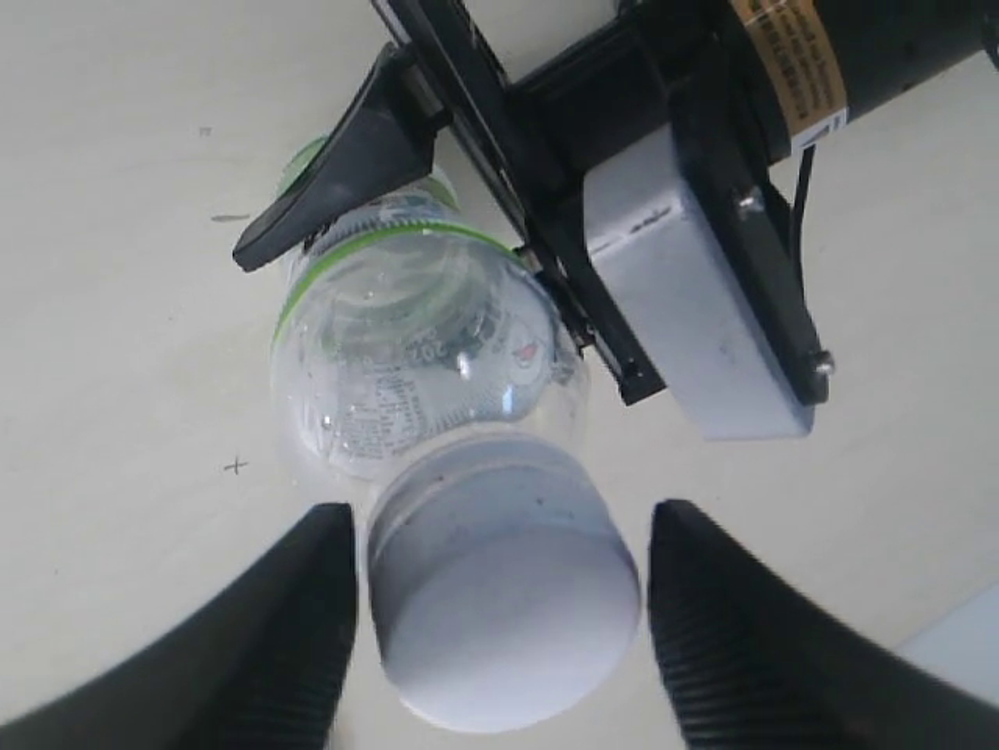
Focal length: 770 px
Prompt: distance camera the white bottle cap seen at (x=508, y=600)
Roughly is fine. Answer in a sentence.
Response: Its depth is about 0.11 meters.

